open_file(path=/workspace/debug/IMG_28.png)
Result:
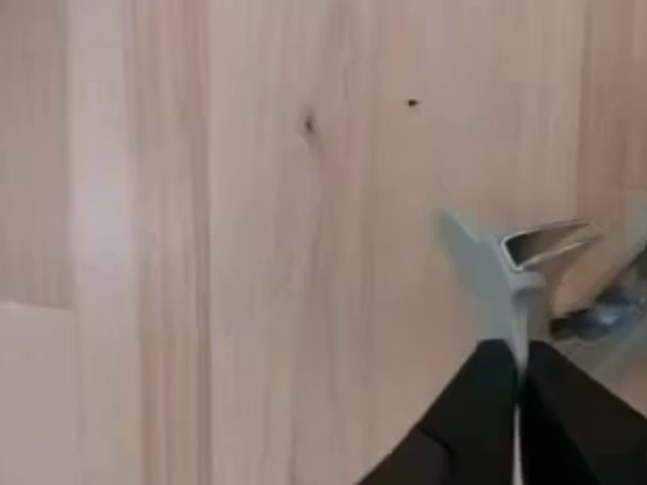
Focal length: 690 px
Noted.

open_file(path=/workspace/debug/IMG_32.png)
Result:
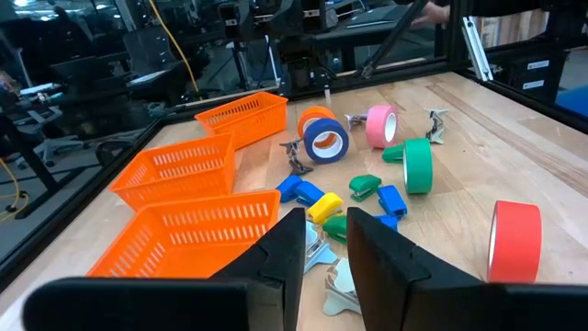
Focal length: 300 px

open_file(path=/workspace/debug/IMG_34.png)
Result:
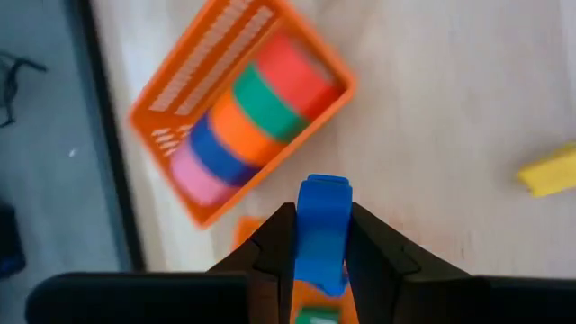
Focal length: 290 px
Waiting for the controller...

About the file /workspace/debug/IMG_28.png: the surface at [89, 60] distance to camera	18.8 centimetres.
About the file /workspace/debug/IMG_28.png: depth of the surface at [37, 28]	19.6 centimetres.
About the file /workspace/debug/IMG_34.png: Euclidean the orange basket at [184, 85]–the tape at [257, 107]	9.3 centimetres.
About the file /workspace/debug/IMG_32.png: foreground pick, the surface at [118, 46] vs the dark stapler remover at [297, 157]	The dark stapler remover at [297, 157].
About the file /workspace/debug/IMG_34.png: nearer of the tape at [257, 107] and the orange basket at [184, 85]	The tape.
